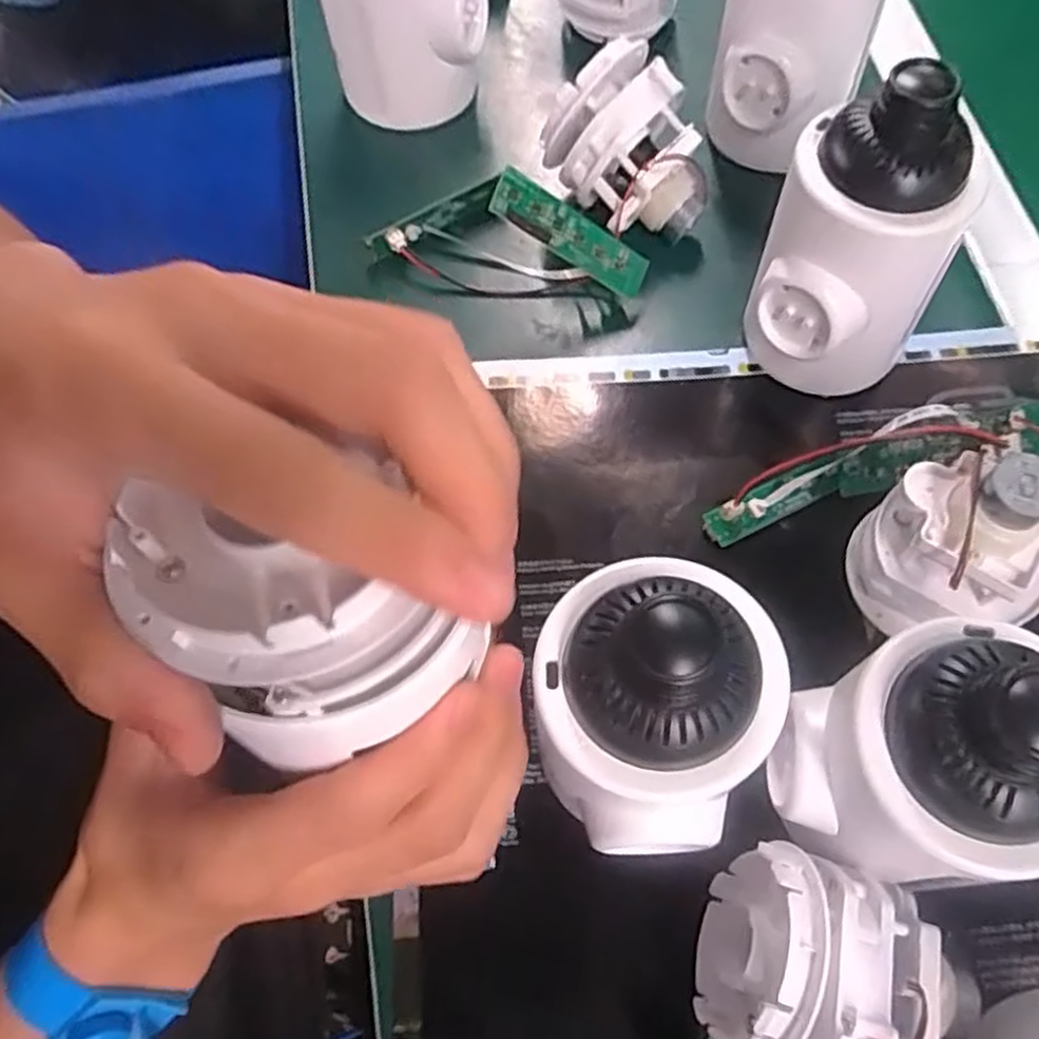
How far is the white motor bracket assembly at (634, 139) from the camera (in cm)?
38.1
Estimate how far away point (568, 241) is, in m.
0.357
